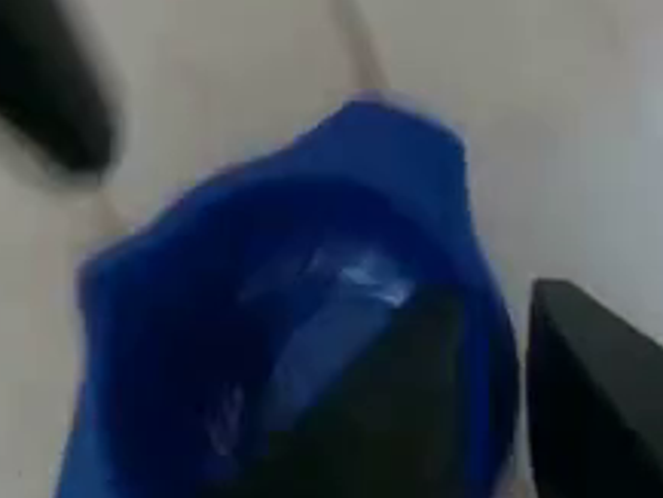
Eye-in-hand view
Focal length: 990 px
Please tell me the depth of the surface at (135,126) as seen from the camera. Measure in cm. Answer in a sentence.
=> From the viewpoint of this photo, the surface at (135,126) is 14.7 cm away.
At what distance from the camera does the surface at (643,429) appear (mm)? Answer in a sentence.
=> Seen from the camera, the surface at (643,429) lies at a depth of 70 mm.
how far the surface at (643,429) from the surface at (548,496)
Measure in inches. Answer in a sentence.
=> The surface at (643,429) and the surface at (548,496) are 1.2 in apart.
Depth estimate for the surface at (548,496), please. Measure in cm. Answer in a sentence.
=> The surface at (548,496) sits 9.7 cm from the camera.
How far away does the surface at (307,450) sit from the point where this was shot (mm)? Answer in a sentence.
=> The estimated depth of the surface at (307,450) from the camera is 69 mm.
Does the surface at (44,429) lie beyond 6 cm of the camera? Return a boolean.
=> True
